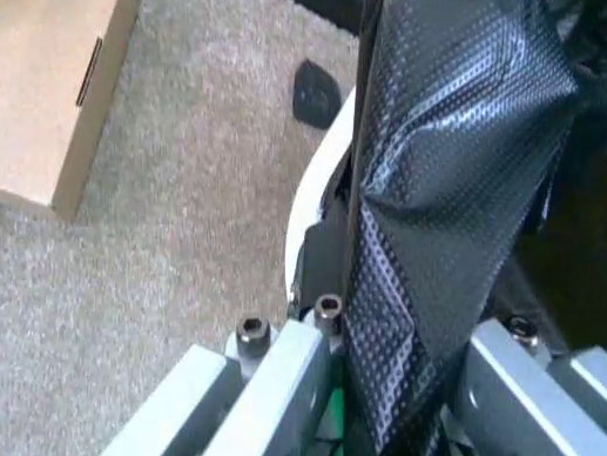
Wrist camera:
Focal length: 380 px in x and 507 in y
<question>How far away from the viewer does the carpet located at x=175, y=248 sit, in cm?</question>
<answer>About 37.8 cm.</answer>
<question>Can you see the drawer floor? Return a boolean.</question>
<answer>False</answer>
